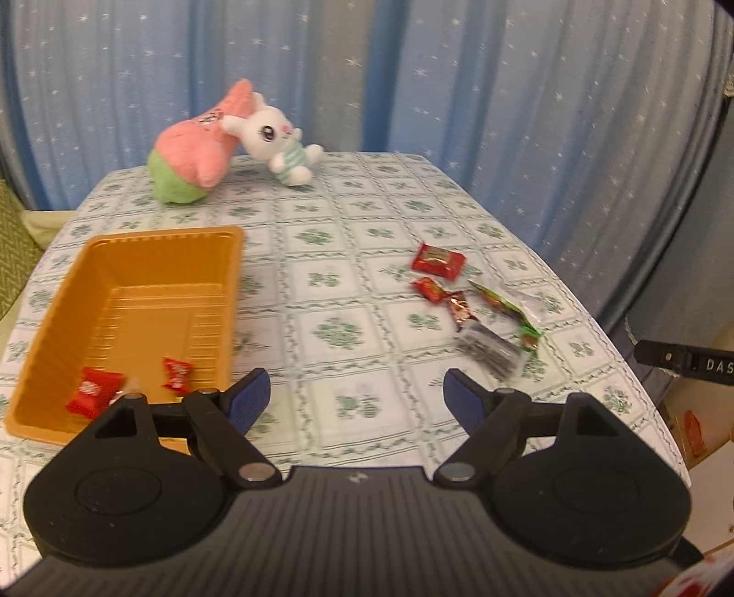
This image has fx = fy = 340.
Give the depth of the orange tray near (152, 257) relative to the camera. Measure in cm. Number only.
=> 36
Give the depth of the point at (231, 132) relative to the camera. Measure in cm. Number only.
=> 50
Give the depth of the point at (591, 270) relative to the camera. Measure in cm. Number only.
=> 112
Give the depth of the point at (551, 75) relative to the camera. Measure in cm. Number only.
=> 67
